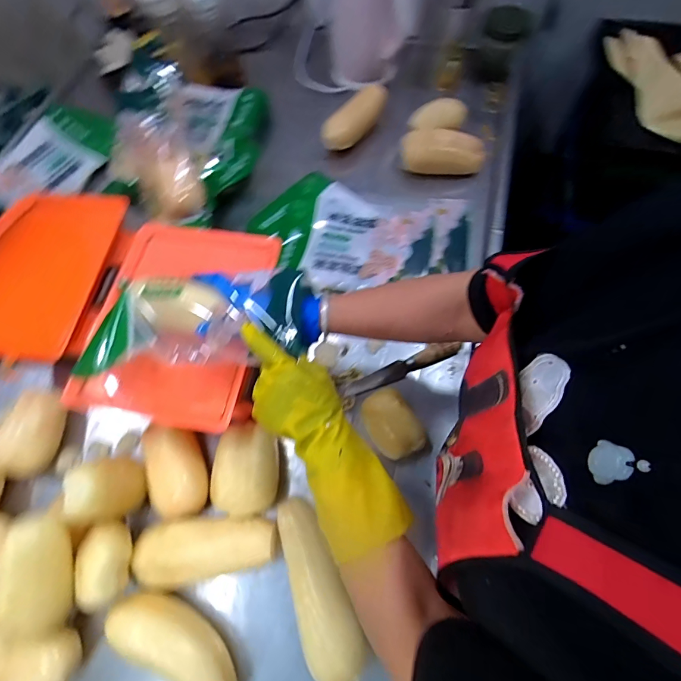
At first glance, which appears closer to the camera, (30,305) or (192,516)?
(192,516)

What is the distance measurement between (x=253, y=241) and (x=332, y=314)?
0.222m

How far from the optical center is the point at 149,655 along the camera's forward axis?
0.435 metres

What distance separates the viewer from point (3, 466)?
53.3 centimetres

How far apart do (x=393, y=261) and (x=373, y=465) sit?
404 millimetres

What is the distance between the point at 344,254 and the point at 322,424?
393mm

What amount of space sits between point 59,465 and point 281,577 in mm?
373

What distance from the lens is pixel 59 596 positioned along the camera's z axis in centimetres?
45.5

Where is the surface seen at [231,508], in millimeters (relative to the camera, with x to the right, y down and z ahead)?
(-145, 222, 498)

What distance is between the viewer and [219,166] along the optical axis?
720 millimetres

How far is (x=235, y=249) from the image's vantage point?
0.582 meters

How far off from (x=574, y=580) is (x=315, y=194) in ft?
2.363

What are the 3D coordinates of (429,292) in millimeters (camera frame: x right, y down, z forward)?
(100, -54, 421)

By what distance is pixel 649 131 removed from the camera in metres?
0.654

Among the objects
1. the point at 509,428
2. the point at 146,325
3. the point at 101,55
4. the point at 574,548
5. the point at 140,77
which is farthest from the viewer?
the point at 101,55

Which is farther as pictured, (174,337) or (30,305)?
(30,305)

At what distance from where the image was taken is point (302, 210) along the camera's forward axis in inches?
28.16

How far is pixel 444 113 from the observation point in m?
0.722

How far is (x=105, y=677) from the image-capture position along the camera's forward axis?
51.4 cm

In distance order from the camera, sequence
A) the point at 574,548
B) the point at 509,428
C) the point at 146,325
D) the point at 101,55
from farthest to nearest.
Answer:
the point at 101,55 → the point at 146,325 → the point at 509,428 → the point at 574,548

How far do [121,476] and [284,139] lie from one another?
708 mm

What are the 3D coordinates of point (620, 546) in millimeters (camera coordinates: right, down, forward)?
(131, 96, 175)
